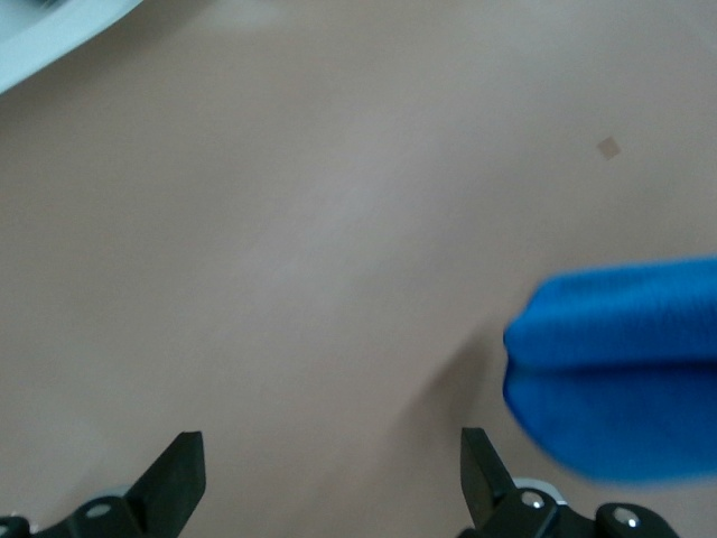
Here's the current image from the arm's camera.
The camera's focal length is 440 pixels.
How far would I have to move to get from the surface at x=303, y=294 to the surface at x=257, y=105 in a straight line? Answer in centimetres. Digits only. 19.4
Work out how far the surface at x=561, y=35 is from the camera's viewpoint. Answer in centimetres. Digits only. 55.6
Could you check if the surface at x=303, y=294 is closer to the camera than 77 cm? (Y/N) Y.
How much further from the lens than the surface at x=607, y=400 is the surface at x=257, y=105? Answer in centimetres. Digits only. 18.9
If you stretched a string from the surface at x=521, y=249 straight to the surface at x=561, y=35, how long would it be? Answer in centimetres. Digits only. 30.6
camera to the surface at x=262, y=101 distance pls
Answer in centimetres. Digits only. 43.3
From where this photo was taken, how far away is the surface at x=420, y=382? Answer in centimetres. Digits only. 41.4
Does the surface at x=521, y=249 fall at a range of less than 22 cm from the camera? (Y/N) N.
